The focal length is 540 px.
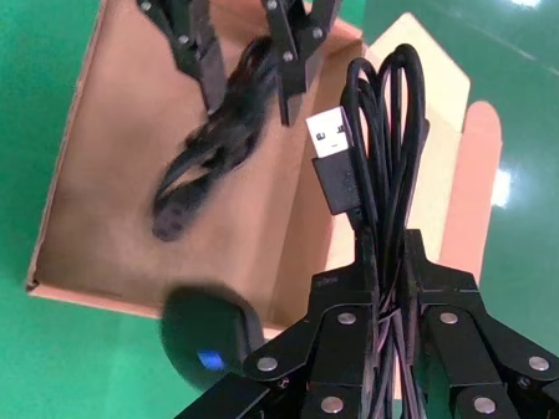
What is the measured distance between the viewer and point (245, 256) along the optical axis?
43.6 cm

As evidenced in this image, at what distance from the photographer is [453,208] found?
21.15 inches

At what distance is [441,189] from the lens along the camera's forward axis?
526 millimetres

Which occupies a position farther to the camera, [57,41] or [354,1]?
[354,1]

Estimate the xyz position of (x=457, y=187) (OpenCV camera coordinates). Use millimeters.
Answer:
(183, -23, 540)

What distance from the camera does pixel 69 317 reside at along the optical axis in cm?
37.9

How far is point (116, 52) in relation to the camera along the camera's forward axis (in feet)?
1.324

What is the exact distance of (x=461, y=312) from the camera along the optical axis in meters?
0.111

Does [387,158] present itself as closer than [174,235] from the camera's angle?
Yes

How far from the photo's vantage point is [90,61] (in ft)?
1.228

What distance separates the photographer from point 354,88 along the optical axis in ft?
0.488

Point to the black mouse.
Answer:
[204, 340]

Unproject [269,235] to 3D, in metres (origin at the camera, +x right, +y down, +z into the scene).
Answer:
(-0.007, 0.022, 0.449)

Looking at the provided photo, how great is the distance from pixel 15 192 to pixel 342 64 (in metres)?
0.257

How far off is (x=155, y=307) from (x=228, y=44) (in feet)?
0.691

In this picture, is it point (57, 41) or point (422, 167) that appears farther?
point (422, 167)

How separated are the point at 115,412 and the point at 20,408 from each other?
2.26 inches

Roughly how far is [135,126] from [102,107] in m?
0.024
